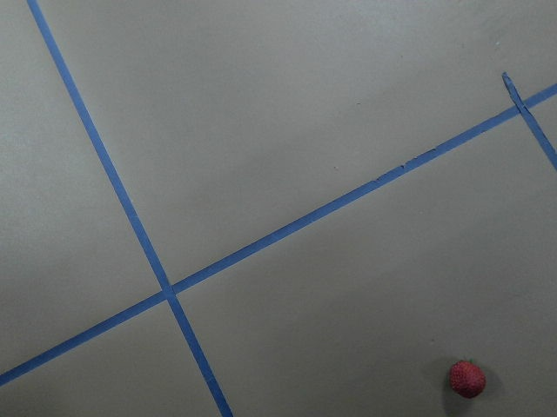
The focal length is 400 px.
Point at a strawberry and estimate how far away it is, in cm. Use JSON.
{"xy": [466, 377], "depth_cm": 35.6}
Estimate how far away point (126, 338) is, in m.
0.40
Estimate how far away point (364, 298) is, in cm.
39.5
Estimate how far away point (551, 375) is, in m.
0.38
